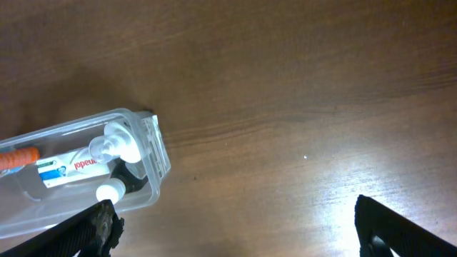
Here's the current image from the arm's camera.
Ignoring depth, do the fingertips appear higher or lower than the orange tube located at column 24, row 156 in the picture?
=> Lower
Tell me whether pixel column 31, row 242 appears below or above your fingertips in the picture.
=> Below
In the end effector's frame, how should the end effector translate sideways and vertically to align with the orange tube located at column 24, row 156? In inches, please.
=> Left by 13.3 in / down by 5.2 in
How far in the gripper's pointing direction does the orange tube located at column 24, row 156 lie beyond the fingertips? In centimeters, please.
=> 25.4 cm
